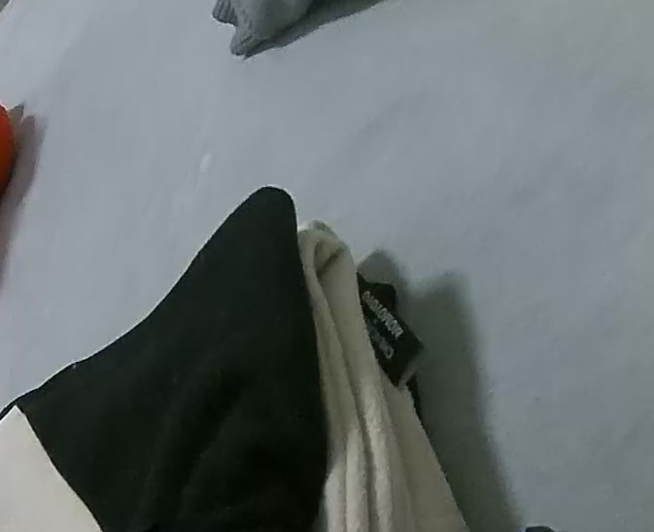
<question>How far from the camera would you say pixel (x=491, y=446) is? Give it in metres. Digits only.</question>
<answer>0.167</answer>
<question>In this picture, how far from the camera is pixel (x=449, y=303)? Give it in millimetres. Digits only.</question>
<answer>197</answer>
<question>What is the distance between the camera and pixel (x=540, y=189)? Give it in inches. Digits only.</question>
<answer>7.6</answer>
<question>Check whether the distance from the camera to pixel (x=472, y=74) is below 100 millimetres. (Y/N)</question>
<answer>N.</answer>
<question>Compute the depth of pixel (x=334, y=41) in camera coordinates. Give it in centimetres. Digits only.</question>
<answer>30.8</answer>
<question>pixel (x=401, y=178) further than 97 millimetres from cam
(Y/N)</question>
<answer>Y.</answer>
